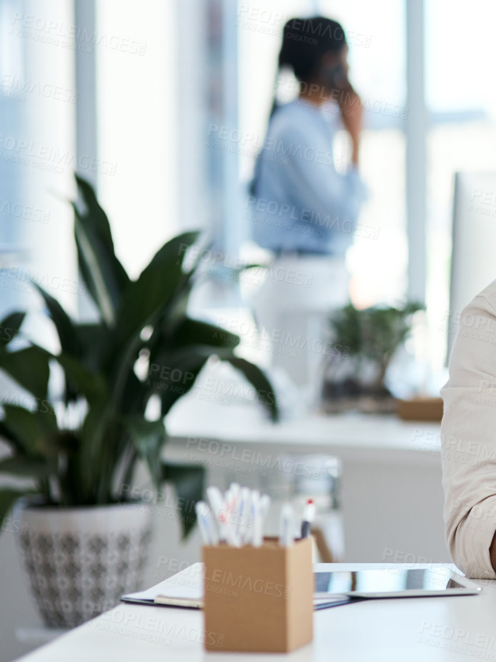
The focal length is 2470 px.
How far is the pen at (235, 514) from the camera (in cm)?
239.2
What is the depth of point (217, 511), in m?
2.39
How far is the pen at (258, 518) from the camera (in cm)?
239.2
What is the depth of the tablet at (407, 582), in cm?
258.9
